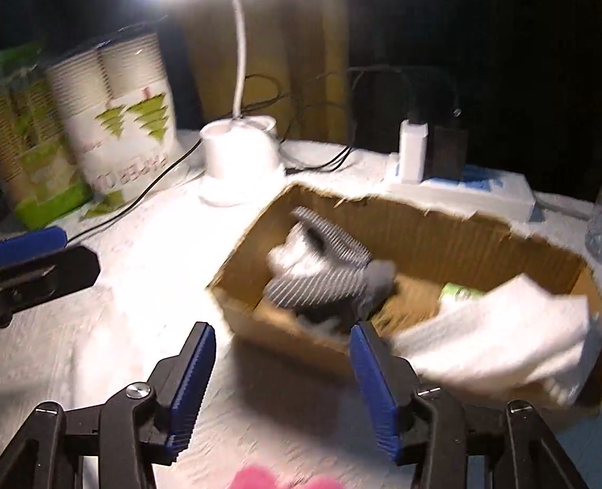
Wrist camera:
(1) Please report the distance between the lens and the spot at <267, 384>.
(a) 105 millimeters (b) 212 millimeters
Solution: b
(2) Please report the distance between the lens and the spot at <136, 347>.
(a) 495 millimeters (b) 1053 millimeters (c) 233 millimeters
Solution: c
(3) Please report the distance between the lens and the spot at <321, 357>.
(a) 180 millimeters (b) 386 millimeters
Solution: a
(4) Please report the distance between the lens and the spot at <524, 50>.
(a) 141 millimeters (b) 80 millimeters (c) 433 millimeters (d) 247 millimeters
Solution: c
